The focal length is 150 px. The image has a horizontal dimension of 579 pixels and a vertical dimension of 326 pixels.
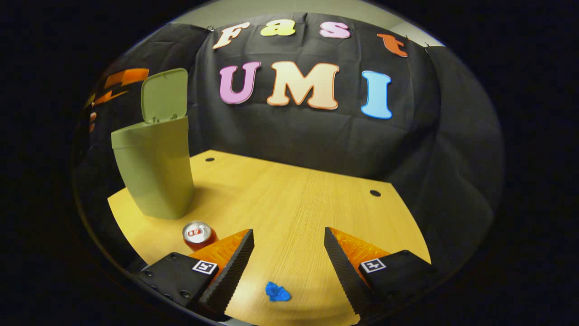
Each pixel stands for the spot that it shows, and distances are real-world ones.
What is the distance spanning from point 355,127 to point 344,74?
1.015 ft

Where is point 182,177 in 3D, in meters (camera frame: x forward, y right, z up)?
(0.337, -0.283, -0.002)

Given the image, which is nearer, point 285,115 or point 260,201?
point 260,201

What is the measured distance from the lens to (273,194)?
1.573 feet

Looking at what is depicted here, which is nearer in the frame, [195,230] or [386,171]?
[195,230]

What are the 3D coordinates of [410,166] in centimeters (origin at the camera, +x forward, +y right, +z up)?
(59.0, 66.7, 6.3)

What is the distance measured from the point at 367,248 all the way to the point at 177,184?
40.5cm

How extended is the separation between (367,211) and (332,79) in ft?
2.15

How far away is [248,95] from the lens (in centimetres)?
67.1

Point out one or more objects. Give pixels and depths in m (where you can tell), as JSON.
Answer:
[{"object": "bin", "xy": [154, 170]}, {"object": "small blue crumpled paper", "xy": [276, 293]}, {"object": "red pop can", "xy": [197, 234], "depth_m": 0.189}, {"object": "wooden table", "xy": [293, 199], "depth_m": 0.461}]

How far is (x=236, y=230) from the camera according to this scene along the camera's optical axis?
314mm

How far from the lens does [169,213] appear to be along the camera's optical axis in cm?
29.0

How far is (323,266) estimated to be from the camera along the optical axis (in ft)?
0.79

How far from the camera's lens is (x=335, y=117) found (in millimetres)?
609

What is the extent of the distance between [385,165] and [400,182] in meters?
0.16

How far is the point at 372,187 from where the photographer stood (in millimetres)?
591

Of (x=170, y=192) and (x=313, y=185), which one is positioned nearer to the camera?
(x=170, y=192)

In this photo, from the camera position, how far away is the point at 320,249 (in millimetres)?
284
